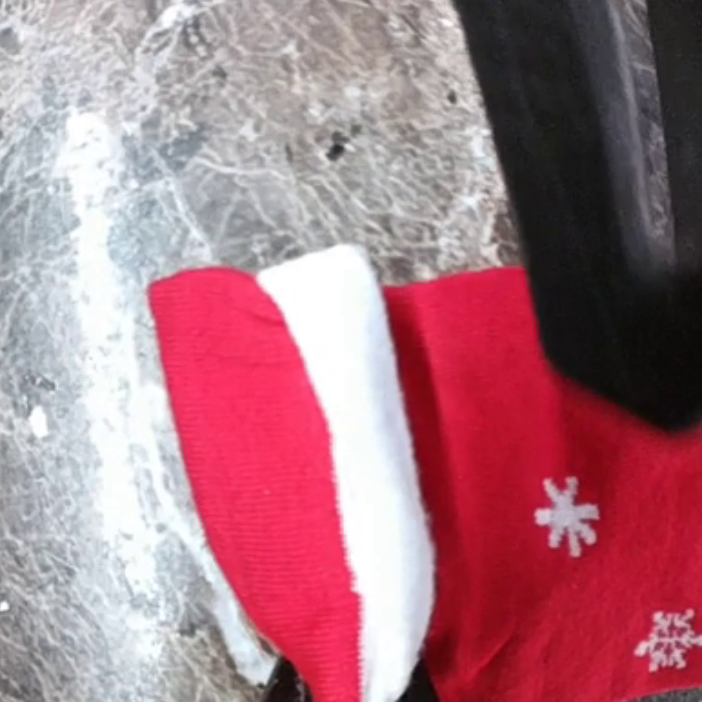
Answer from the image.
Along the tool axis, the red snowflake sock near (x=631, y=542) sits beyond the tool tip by 17 mm.
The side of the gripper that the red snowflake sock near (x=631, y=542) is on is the right.
